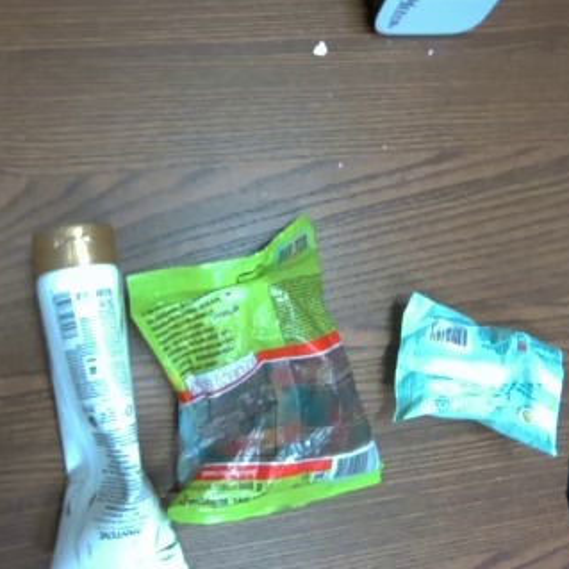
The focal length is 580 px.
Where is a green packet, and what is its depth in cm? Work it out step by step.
Pixel: (279, 452)
Endpoints: (210, 265), (281, 510)
Size in pixels = √((281 - 210)² + (510 - 265)²) = 255 px
Real size ≈ 15.5 cm
Distance = focal length × real size / size in pixels = 580 × 15.5 / 255 = 35.3 cm
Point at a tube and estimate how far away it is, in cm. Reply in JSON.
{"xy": [116, 532], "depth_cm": 30.0}
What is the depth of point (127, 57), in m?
0.399
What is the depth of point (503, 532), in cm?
39.3
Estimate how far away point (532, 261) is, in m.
0.433
